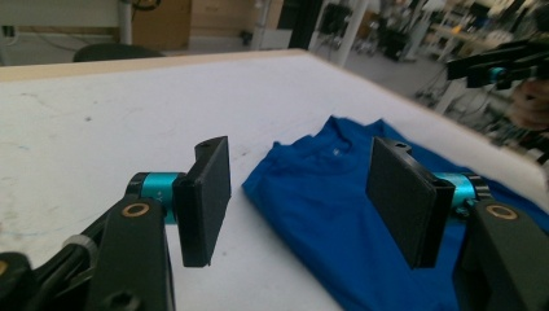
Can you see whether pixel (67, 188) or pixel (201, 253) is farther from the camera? pixel (67, 188)
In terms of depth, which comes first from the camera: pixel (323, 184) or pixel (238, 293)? pixel (238, 293)
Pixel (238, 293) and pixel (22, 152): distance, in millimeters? 196mm
